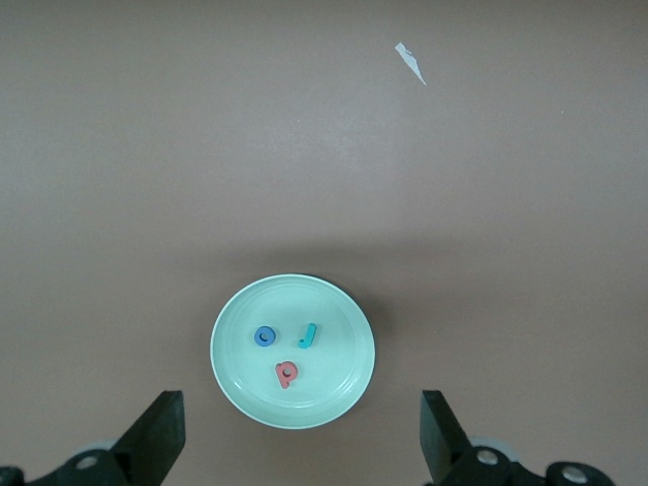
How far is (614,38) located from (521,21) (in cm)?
10.5

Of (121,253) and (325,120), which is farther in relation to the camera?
(121,253)

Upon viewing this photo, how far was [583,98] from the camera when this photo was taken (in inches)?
17.69

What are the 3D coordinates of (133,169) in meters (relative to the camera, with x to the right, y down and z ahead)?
(-0.227, -0.088, 0.481)

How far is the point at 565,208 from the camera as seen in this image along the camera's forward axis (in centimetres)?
46.8

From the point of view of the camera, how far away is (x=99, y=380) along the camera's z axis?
52.1 centimetres

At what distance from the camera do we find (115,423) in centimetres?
52.9

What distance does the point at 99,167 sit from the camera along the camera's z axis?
482 millimetres

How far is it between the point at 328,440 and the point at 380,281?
225mm

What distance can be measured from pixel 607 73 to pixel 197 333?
1.873 ft

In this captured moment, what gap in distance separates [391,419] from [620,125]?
44.7 cm

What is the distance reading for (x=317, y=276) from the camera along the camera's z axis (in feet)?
1.61

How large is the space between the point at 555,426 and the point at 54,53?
0.76m

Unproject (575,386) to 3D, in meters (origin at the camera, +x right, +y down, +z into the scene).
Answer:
(0.320, 0.183, 0.499)

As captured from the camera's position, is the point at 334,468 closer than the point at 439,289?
No

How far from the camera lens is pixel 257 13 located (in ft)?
1.48

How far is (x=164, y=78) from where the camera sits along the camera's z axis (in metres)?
0.46

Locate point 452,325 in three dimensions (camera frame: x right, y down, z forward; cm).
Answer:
(15.9, 10.3, 49.3)

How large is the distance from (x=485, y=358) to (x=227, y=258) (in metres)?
0.34

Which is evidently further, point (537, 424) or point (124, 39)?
point (537, 424)

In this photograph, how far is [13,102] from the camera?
0.47m
